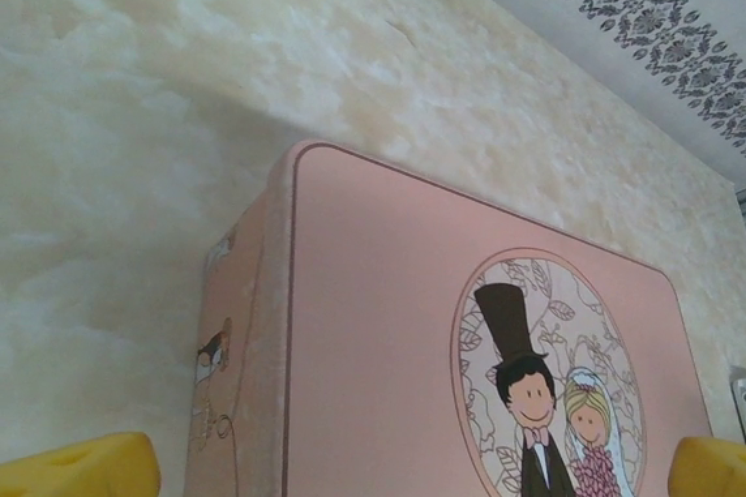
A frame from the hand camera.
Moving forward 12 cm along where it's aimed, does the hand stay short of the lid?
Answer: no
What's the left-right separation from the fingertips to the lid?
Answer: left: 0.6 cm
